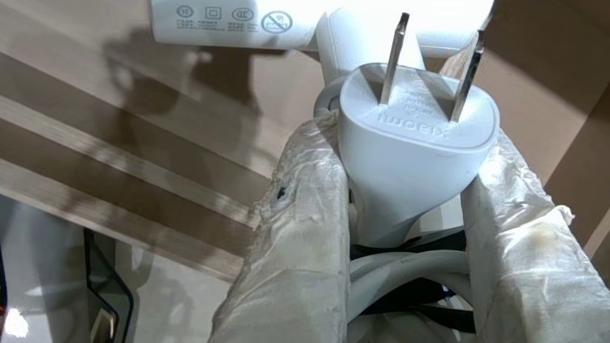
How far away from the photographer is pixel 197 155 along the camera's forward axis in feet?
1.723

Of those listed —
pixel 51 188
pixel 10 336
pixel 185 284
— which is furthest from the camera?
pixel 185 284

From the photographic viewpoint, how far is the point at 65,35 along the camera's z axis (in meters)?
0.484

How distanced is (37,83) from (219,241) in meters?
0.219

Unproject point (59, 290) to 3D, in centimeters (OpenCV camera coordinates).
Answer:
(-30.0, 14.7, 68.3)

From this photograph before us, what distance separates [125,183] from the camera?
469mm

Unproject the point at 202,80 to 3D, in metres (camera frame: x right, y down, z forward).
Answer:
(-0.095, -0.088, 0.510)

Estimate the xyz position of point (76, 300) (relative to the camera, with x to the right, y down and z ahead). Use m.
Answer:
(-0.292, 0.166, 0.714)

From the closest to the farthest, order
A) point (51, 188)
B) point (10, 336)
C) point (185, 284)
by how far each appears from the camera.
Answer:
1. point (51, 188)
2. point (10, 336)
3. point (185, 284)

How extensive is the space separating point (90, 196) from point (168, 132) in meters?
0.117

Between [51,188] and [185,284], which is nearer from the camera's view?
[51,188]

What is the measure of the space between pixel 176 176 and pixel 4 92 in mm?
162

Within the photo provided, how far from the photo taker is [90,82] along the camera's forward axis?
19.60 inches

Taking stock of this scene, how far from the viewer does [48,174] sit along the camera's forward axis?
0.423 metres

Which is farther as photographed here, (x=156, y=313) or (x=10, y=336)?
(x=156, y=313)

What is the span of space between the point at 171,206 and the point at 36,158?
4.32 inches

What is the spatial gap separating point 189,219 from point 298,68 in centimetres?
18.0

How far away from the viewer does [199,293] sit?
0.945 metres

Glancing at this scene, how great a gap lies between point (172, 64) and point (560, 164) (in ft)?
1.466

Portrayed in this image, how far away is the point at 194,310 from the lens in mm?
958

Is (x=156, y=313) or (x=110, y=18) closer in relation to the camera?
(x=110, y=18)

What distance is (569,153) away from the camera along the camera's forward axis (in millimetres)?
587

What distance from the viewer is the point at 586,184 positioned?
54.4 centimetres
